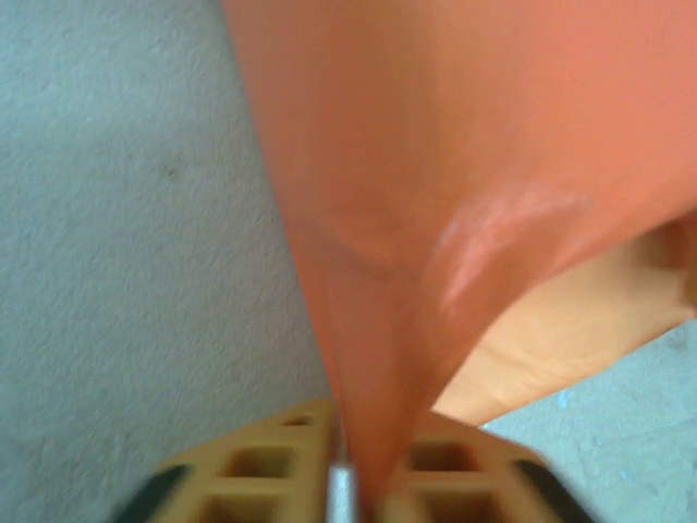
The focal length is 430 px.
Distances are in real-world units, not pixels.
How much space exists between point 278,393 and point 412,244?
5.1cm

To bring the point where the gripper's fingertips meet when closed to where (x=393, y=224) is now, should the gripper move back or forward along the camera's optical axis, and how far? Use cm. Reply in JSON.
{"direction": "forward", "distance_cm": 1.7}

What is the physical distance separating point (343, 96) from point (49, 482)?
10.7 cm

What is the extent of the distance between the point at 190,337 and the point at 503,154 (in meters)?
0.100

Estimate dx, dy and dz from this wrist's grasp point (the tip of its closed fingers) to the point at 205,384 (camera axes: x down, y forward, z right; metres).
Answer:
(-0.006, 0.003, -0.033)

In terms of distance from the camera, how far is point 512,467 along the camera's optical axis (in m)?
0.061

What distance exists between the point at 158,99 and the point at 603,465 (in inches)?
6.86

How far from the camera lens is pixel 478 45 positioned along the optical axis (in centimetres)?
12.0

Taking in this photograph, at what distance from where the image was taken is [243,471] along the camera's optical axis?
72 millimetres

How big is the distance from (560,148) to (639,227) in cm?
4.0

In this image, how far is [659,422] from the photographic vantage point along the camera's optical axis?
152mm

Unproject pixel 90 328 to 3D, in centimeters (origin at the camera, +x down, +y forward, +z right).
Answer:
(1.5, 8.8, -5.3)

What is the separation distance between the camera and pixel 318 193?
10.5cm

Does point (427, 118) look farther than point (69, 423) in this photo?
Yes

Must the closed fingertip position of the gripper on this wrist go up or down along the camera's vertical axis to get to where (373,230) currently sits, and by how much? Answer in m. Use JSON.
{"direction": "up", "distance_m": 0.041}

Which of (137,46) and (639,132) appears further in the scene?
(639,132)

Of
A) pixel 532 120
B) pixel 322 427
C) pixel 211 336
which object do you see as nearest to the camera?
pixel 322 427

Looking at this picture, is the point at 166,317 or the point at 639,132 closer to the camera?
the point at 166,317

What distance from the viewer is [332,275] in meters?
0.105

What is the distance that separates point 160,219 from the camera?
3.63 inches

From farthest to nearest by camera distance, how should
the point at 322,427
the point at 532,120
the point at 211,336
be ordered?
1. the point at 532,120
2. the point at 211,336
3. the point at 322,427

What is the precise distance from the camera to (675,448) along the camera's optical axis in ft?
0.512

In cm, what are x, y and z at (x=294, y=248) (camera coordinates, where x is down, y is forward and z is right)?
(-0.2, 10.3, -1.2)

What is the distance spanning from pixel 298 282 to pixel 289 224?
0.046ft

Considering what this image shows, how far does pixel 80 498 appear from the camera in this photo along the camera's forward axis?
0.291 feet

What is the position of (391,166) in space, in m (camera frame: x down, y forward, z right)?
(-0.024, 0.112, 0.012)

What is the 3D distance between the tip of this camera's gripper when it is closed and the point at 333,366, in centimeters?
1.2
